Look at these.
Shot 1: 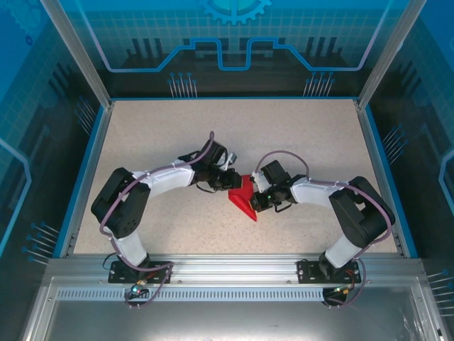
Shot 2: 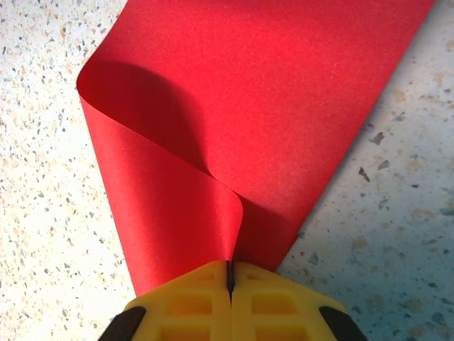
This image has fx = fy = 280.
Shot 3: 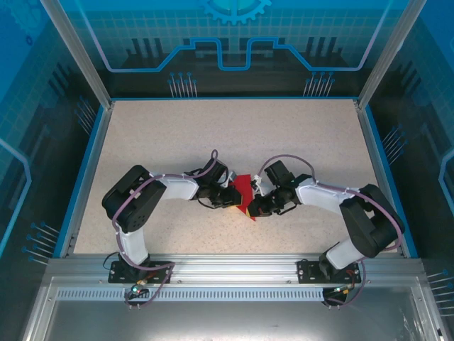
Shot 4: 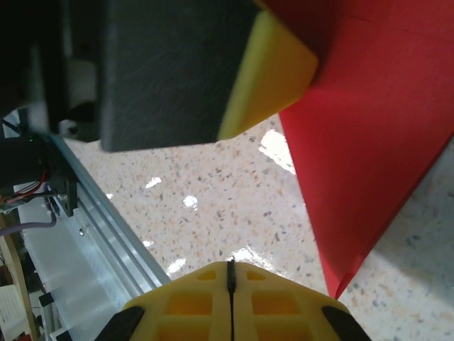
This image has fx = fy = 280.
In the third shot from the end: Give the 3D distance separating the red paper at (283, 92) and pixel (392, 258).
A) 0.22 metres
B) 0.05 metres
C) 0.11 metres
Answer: B)
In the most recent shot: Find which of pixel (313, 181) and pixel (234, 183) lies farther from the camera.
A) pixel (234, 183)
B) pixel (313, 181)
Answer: A)
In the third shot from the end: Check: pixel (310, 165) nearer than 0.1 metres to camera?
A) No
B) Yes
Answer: B)
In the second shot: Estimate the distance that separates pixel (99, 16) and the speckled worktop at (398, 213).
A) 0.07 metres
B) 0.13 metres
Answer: B)
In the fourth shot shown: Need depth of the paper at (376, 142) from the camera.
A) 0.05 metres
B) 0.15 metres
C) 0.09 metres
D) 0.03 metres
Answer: C)
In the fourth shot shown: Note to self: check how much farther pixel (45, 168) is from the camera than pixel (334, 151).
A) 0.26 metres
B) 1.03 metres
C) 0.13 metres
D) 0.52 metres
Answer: A)
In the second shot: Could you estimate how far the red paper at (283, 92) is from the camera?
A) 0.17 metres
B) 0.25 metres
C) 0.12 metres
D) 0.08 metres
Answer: D)
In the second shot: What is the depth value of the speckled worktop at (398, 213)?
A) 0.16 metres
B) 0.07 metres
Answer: B)
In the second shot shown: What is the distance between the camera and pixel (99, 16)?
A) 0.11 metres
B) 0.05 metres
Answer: A)
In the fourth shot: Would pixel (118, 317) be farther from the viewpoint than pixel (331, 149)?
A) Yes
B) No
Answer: B)
